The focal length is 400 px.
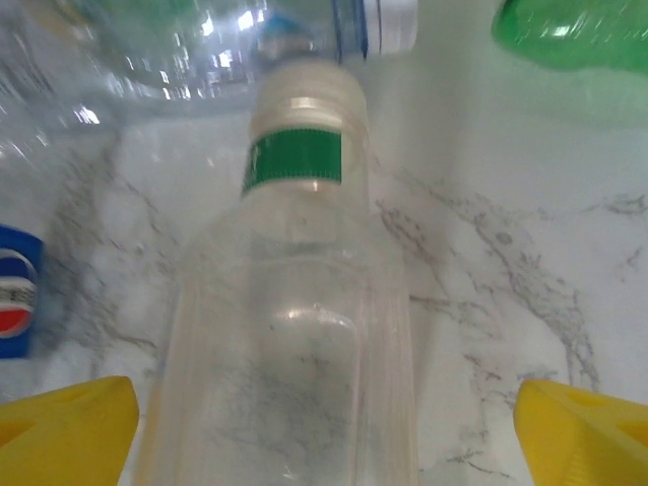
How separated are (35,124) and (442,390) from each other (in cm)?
19.5

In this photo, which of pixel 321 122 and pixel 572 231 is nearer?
pixel 321 122

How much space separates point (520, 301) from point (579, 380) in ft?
0.095

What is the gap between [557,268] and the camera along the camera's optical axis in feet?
0.444

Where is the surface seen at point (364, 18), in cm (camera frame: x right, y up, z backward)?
(1.3, 7.4, -13.2)

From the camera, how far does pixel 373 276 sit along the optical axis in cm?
14.2

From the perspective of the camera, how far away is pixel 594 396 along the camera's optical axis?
8.0 cm

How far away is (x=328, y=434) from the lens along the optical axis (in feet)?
0.416

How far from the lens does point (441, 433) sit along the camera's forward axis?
0.404 ft

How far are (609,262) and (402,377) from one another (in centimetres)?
8.0

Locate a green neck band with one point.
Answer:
(295, 156)

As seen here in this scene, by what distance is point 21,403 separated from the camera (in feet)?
0.251

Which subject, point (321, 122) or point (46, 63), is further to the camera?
point (46, 63)

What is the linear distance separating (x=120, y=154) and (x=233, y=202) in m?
0.058

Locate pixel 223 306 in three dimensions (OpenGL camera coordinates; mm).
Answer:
(-36, -23, -144)

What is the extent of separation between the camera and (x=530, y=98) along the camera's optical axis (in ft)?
0.516

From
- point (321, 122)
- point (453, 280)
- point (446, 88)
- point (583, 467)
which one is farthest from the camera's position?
point (446, 88)

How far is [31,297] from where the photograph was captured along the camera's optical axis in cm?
13.3
